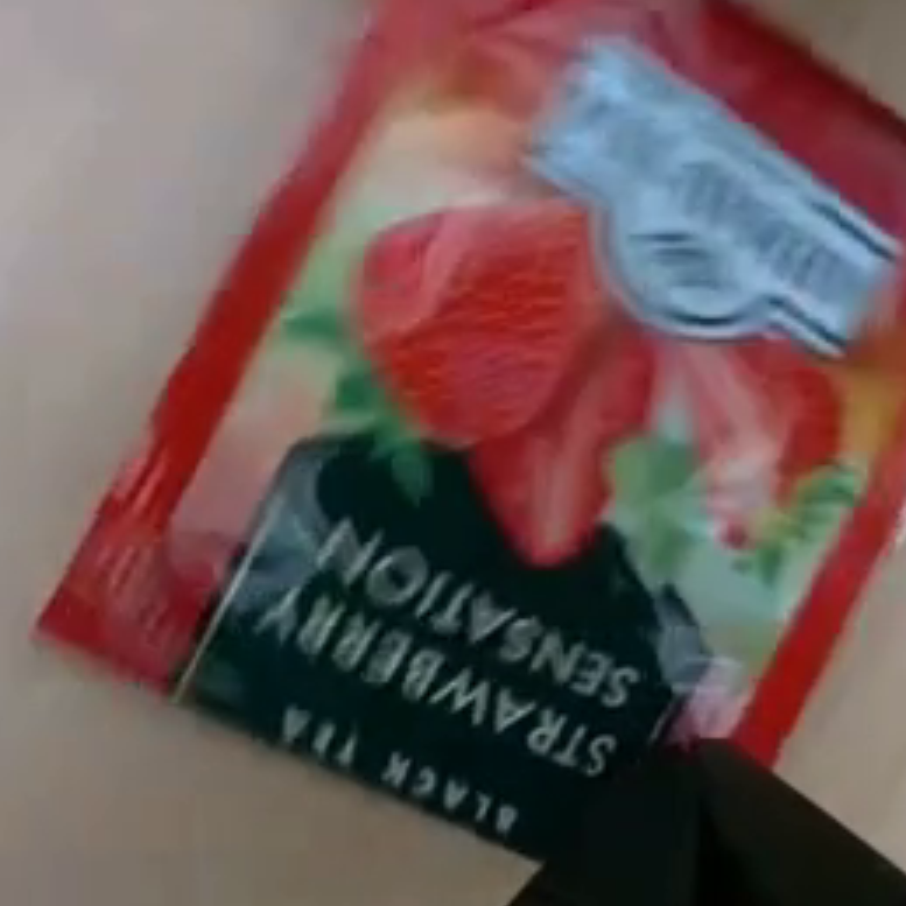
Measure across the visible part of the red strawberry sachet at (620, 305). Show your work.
Real span ≈ 7.0 cm
Endpoints: (358, 780), (772, 33)
Apparent span = √((772 - 358)² + (780 - 33)²) = 854 px
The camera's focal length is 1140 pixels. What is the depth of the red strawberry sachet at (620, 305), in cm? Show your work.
Distance from the camera = focal length · real span / apparent span = 1140 · 7.0 / 854 = 9.3 cm
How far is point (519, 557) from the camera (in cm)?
9.2
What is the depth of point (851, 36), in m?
0.095
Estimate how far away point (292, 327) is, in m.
0.086
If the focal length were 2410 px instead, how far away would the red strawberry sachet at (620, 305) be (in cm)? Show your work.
Distance from the camera = focal length · real span / apparent span = 2410 · 7.0 / 854 = 19.8 cm
